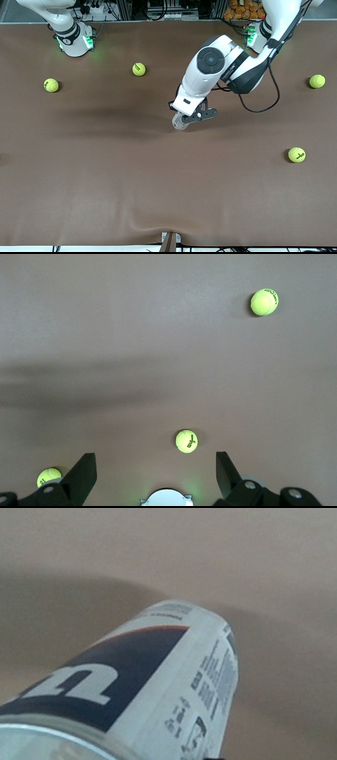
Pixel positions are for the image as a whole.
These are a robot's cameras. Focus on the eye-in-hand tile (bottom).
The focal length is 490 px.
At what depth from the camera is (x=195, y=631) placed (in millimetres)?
233

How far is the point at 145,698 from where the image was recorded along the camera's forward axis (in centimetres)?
15.2

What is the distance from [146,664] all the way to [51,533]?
212mm

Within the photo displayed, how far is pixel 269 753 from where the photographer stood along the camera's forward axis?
0.408m

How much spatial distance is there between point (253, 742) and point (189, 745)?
0.877 feet

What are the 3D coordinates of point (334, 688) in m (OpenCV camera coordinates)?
(0.136, 0.045, 0.391)

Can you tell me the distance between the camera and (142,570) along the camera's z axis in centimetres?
36.3

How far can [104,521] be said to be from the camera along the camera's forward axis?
1.160 ft

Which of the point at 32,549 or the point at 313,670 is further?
the point at 313,670

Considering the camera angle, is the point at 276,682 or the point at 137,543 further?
the point at 276,682

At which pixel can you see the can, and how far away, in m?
(116, 717), 0.137 m

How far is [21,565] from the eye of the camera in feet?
1.192

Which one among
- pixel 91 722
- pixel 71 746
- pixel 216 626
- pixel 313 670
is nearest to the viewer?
pixel 91 722

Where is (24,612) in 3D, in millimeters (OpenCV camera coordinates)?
(-104, -16, 374)

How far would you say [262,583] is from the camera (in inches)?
14.40

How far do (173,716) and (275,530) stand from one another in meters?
0.237

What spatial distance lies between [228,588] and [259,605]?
1.06 inches

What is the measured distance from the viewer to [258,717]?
1.308 feet
